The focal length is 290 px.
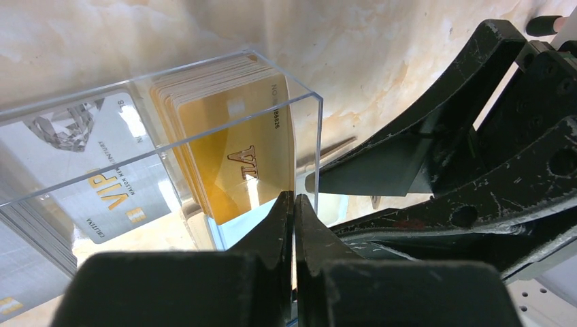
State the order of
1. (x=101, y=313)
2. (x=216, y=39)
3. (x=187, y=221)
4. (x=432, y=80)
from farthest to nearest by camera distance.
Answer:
(x=432, y=80)
(x=187, y=221)
(x=216, y=39)
(x=101, y=313)

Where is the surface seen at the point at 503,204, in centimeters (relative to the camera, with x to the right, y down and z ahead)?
(6.7, 1.3, 9.3)

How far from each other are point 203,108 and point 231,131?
0.017 metres

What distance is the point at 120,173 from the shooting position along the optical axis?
0.157 meters

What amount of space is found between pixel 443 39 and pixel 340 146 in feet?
0.418

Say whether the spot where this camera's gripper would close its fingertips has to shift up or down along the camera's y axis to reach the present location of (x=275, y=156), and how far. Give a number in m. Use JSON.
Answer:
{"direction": "up", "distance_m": 0.023}

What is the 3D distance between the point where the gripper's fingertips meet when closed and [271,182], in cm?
3.1

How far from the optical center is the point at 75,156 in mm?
139

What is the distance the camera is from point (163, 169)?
176 millimetres

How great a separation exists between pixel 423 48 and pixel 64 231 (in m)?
0.284

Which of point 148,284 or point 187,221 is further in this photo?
point 187,221

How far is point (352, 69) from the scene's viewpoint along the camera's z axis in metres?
0.215

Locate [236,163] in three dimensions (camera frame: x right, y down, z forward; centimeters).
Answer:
(-2.9, 0.0, 15.2)

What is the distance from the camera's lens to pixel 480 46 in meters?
0.123

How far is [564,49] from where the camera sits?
11.2cm

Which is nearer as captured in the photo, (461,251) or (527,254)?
(527,254)

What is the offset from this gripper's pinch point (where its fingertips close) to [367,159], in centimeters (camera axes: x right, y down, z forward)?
(4.1, -2.1, 1.1)

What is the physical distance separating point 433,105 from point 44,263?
7.80 inches

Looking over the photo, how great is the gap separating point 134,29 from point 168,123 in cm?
4.3

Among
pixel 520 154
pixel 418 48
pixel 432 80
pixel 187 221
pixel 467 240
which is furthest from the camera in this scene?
pixel 432 80

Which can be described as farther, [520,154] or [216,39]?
[216,39]

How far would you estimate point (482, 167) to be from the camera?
0.450 ft

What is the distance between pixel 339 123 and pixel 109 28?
0.553 ft

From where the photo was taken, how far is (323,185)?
177 millimetres

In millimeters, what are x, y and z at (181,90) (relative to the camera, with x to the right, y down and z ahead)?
(-51, -33, 133)

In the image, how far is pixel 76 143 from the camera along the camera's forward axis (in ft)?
0.446

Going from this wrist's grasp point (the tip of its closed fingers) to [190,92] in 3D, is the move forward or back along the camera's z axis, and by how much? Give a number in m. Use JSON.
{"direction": "back", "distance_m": 0.018}
